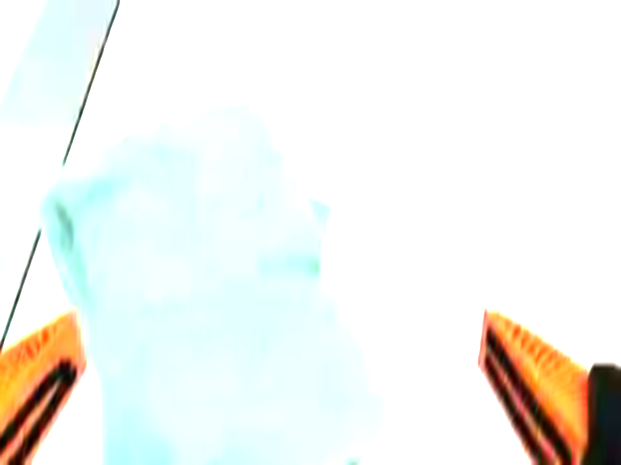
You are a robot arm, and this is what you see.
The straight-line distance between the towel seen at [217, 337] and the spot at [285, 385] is 4 centimetres.
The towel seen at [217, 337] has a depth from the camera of 26 centimetres.
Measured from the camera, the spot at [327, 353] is 27 centimetres away.
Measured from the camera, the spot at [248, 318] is 26 centimetres away.
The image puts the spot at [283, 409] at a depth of 26 centimetres.
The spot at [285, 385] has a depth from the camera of 26 centimetres.
